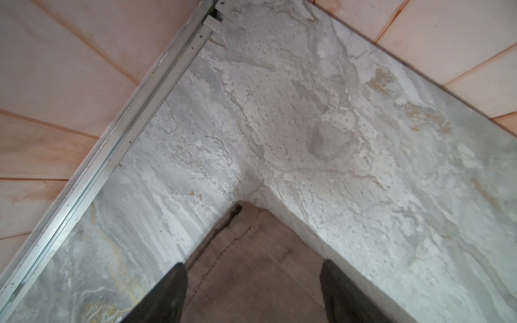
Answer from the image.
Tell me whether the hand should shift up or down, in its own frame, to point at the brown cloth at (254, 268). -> down
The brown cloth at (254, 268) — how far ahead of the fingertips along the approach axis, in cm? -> roughly 3.2 cm
